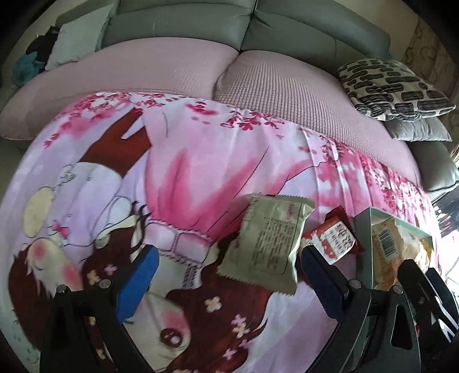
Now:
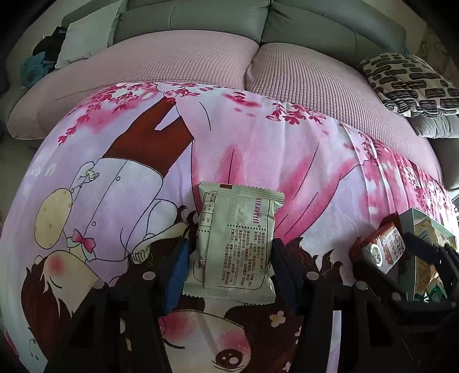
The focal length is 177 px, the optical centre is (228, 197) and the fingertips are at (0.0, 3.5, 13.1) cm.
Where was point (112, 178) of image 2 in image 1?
[84, 179]
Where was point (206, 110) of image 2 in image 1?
[166, 120]
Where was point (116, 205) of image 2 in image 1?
[86, 200]
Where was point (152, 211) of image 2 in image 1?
[112, 205]
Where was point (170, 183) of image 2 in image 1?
[128, 183]
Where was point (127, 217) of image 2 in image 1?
[94, 210]
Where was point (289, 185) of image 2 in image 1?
[231, 185]
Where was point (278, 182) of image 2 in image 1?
[221, 182]
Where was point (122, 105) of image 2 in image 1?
[98, 114]
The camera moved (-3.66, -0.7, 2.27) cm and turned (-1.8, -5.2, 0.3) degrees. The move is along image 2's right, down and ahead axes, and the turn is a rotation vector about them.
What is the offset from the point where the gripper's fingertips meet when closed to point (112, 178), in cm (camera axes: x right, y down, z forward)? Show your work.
Match in image 1: (84, 179)
Lens distortion: too large to triangulate
Depth by eye ≈ 13.0 cm
Right of the camera ≈ -10.3 cm
Down from the camera ≈ -1.7 cm
Offset = (right, down, depth) - fingertips = (-10.3, -1.7, 13.0) - (0.0, 3.5, 13.1) = (-10.3, -5.2, -0.1) cm
Between the fingers? no
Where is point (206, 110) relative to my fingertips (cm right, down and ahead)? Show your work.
Match in image 1: (166, 120)
Lens distortion: too large to triangulate
Depth by eye ≈ 18.6 cm
Right of the camera ≈ -2.6 cm
Down from the camera ≈ -10.0 cm
Offset = (right, down, depth) - fingertips = (-2.6, -10.0, 18.6) - (0.0, 3.5, 13.1) = (-2.6, -13.5, 5.5) cm
Between the fingers? no
